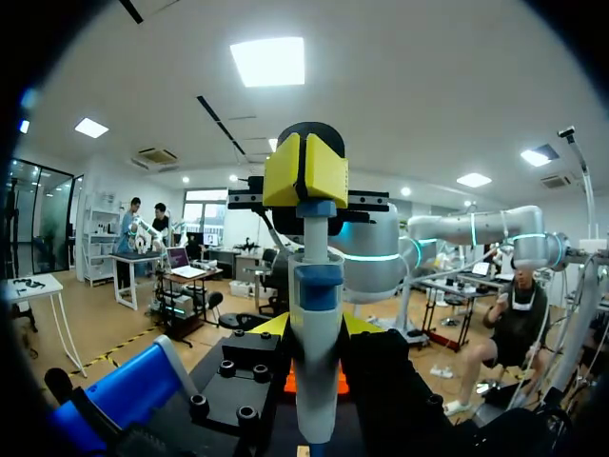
closer to viewer pixel <423, 298> vs pixel <164, 333>: Pixel <164, 333>.
lens-to-pixel <379, 122> distance: 2.12m.
distance from pixel <434, 204> to pixel <379, 122>: 4.55m.
depth of pixel <413, 302>: 3.80m.
